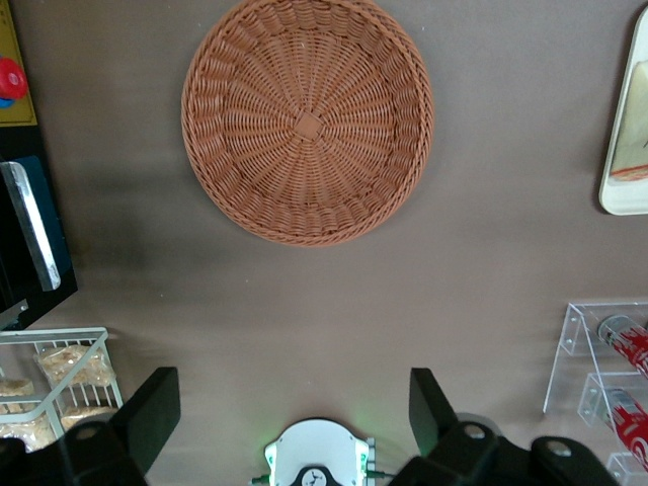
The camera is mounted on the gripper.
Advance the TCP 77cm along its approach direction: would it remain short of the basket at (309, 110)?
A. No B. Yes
A.
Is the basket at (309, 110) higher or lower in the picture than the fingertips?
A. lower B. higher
B.
